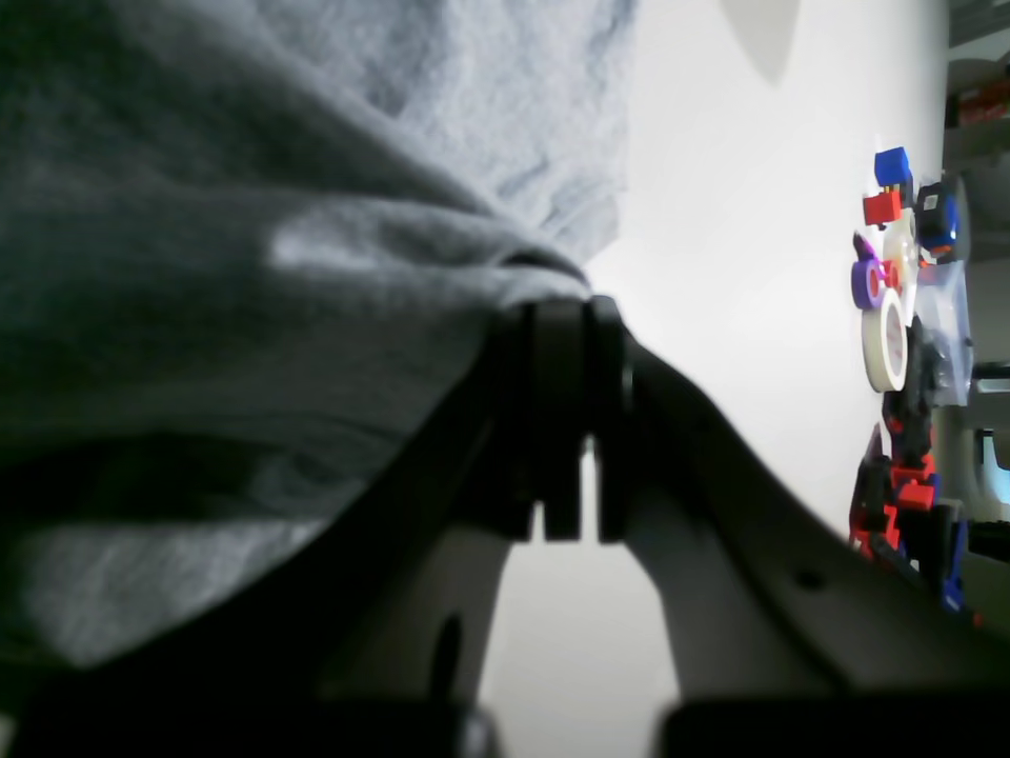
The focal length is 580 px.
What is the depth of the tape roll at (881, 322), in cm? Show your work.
Physical span ≈ 11.5 cm
Opposite edges: (884, 291), (884, 391)
Apparent span = 391 - 291 = 100 px
Distance = focal length × physical span / apparent span = 580 × 11.5 / 100 = 66.7 cm
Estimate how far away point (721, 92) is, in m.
0.391
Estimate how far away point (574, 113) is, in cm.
26.4
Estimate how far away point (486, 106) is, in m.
0.222
